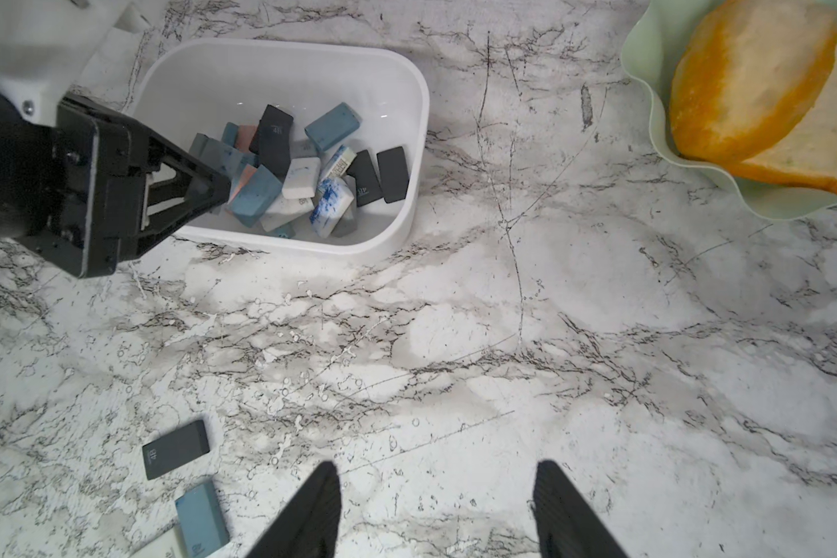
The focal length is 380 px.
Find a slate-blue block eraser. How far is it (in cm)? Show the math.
Pixel: (197, 507)
Opposite edges: (181, 527), (221, 515)
Size in the image = sqrt((221 - 181)^2 + (527 - 515)^2) = 42 px
True size ≈ 2.9 cm
Depth = focal length * true size / size in the image = 380 * 2.9 / 42 = 26.2 cm
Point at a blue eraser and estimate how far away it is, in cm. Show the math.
Pixel: (337, 125)
Opposite edges: (313, 141), (353, 111)
Size in the image = sqrt((353 - 313)^2 + (141 - 111)^2) = 50 px
True size ≈ 4.6 cm
Depth = focal length * true size / size in the image = 380 * 4.6 / 50 = 35.0 cm
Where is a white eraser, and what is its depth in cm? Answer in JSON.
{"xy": [162, 555], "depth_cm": 28.0}
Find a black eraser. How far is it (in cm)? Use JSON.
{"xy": [181, 445], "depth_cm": 29.8}
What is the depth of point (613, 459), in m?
0.280
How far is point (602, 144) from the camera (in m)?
0.351
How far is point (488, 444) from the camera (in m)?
0.289
